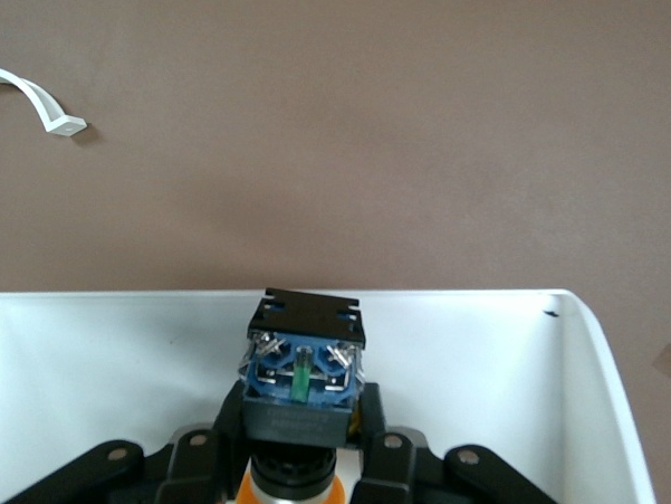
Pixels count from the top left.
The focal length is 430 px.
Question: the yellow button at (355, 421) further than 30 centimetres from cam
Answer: no

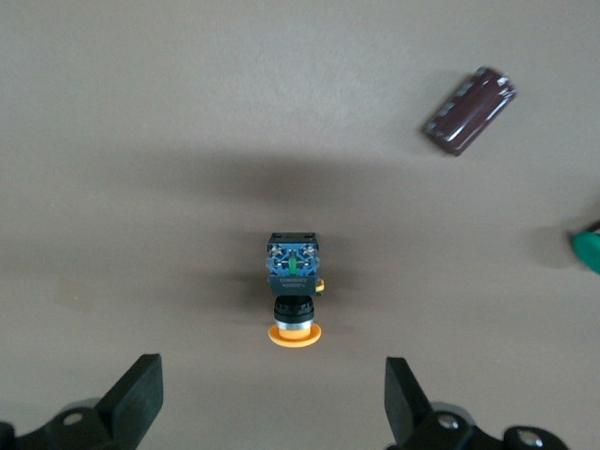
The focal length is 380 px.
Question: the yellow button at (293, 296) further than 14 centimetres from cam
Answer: yes

